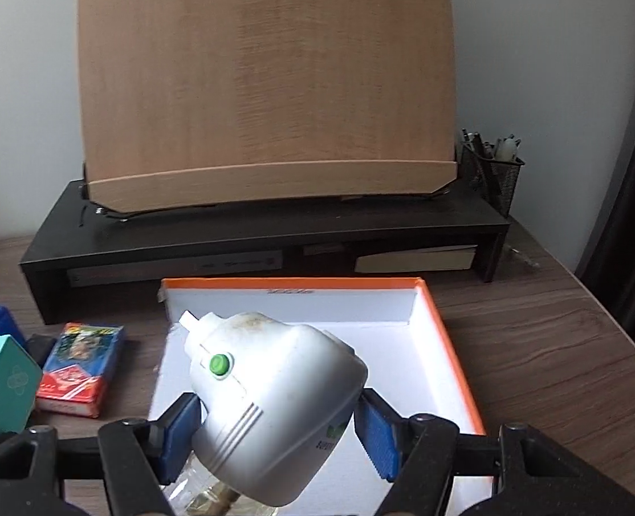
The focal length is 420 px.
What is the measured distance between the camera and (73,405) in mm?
271

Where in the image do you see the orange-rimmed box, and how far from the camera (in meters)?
[449, 349], 0.305 meters

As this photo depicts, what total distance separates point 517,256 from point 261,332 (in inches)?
18.80

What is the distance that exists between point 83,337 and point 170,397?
0.336ft

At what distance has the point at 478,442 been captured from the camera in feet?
0.288

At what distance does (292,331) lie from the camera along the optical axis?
12.1cm

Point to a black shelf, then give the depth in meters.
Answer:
[267, 235], 0.370 meters

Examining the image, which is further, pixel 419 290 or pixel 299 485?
pixel 419 290

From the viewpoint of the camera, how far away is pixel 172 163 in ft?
1.278

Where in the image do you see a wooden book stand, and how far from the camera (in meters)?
(267, 93), 0.390 meters

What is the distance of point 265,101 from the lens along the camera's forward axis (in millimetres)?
392

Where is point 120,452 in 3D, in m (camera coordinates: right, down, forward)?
(-0.040, 0.039, 0.073)

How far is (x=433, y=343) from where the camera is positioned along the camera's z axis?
33.1 centimetres

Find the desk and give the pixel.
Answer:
(558, 333)

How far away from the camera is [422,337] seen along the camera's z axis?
1.173 ft

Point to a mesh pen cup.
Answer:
[491, 173]

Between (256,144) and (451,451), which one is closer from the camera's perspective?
(451,451)

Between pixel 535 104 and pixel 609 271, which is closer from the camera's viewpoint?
pixel 535 104

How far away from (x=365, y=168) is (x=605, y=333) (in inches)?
12.83

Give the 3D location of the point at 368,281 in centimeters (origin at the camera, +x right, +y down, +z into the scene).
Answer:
(4.4, 2.0, 36.8)

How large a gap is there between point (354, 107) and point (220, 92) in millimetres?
133

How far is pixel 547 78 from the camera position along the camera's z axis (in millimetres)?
574
